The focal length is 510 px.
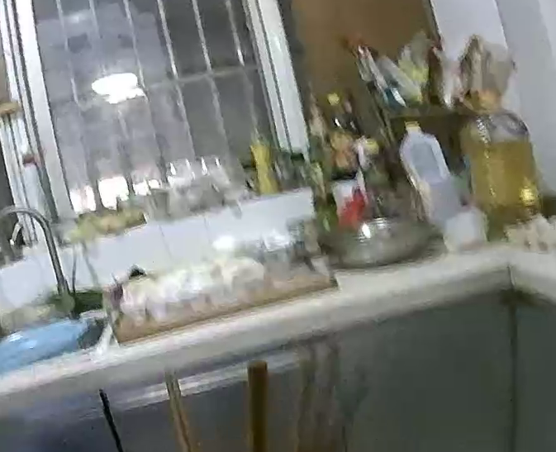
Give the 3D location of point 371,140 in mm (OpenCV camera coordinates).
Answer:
(228, -220, 1242)

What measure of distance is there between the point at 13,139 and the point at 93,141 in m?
0.245

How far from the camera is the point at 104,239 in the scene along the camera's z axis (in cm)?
123.6

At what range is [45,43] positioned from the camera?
1.384 metres

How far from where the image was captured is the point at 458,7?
1272 millimetres

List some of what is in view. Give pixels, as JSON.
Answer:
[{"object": "lighter chopstick", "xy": [257, 417]}]

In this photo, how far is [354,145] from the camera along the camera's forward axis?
1348 mm

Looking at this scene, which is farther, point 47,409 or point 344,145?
point 344,145

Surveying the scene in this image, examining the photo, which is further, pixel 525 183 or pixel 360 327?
pixel 525 183

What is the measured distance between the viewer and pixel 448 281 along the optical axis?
0.845 metres

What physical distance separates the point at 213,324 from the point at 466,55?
958 mm

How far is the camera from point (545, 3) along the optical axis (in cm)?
111.9

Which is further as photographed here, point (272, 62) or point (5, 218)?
point (272, 62)

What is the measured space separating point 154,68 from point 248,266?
87.1 centimetres

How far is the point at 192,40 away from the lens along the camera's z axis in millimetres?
1506

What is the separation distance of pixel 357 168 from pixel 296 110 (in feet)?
0.795

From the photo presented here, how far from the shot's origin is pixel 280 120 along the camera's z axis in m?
1.410

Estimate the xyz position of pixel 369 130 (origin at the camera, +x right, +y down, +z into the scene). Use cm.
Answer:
(23.3, -25.3, 129.3)
